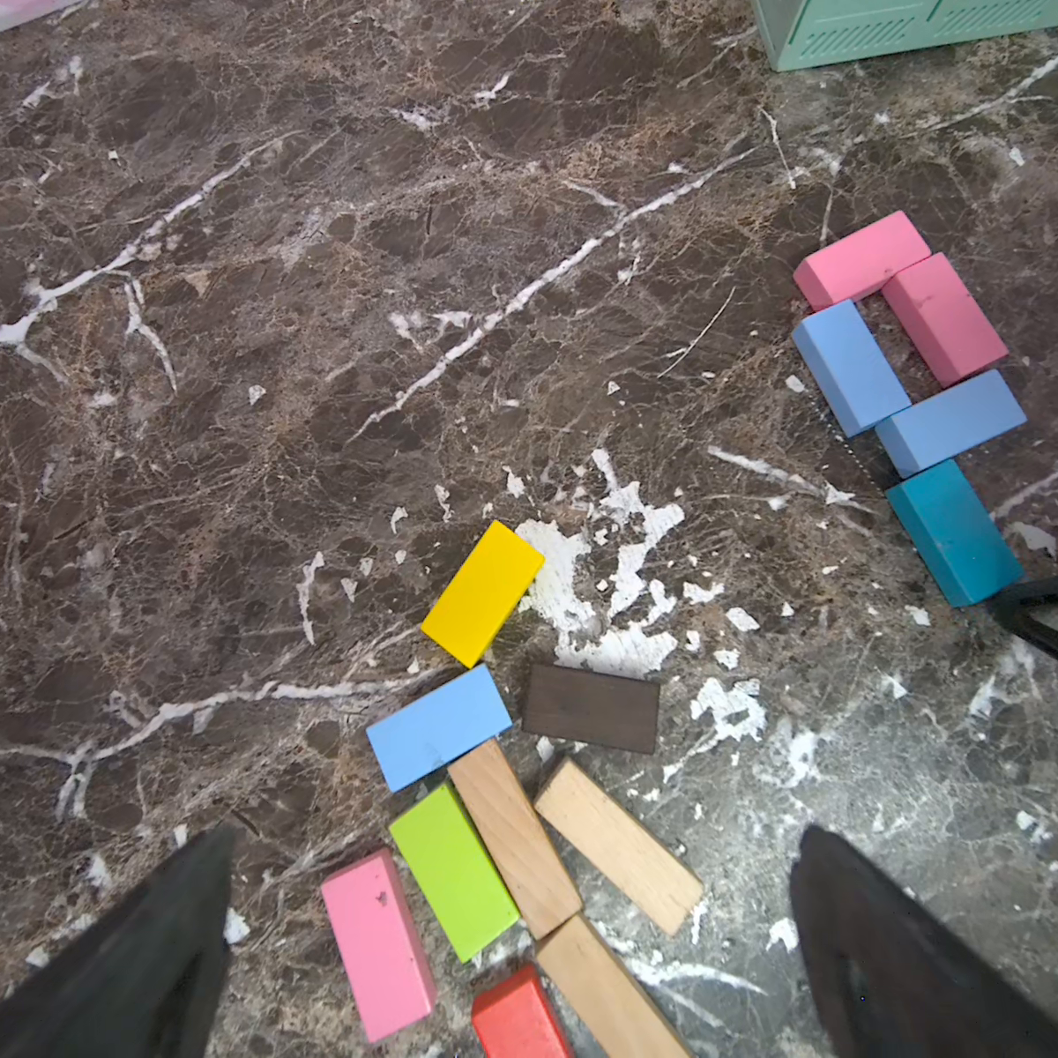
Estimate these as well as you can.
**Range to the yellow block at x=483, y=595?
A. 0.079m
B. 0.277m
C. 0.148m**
B

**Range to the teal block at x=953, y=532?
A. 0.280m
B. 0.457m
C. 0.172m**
A

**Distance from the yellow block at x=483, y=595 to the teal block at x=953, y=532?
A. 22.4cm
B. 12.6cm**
A

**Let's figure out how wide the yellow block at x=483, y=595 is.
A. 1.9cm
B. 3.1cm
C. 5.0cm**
B

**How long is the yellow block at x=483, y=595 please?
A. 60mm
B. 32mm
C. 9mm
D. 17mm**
A

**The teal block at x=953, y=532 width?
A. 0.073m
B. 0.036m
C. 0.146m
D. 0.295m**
B

